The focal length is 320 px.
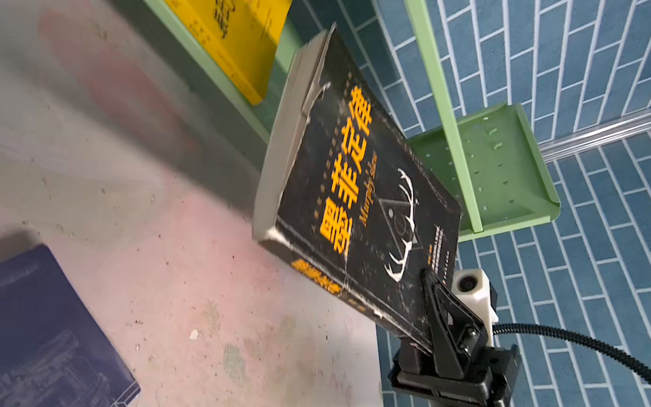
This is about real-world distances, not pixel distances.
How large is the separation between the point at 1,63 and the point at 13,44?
0.020 metres

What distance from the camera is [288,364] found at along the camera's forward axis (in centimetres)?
43.6

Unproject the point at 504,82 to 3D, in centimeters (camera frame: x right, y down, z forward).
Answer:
(34.1, -21.1, 65.0)

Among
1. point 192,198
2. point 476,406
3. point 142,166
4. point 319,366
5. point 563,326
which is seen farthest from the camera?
point 563,326

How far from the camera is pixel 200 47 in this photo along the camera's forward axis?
0.831ft

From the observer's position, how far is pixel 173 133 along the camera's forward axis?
0.368m

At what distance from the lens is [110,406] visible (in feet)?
0.729

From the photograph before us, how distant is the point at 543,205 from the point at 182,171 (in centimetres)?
43.9

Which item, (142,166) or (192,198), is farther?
(192,198)

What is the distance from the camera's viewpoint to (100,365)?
224 mm

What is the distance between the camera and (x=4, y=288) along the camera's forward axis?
19.2 centimetres

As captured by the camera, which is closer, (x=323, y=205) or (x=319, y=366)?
(x=323, y=205)

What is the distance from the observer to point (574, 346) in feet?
2.081

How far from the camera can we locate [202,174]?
0.391 m

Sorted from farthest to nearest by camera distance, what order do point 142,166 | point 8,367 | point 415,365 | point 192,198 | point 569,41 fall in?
1. point 569,41
2. point 192,198
3. point 142,166
4. point 415,365
5. point 8,367

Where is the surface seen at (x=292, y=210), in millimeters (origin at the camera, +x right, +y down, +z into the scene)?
(-18, 4, 166)

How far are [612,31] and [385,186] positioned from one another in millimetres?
588

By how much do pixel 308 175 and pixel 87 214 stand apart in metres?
0.207

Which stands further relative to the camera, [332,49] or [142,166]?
[142,166]

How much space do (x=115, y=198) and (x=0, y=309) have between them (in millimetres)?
120

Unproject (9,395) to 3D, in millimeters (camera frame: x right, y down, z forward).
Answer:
(-194, 109, 176)

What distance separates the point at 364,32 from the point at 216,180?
0.335 metres

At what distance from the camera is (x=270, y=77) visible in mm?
332
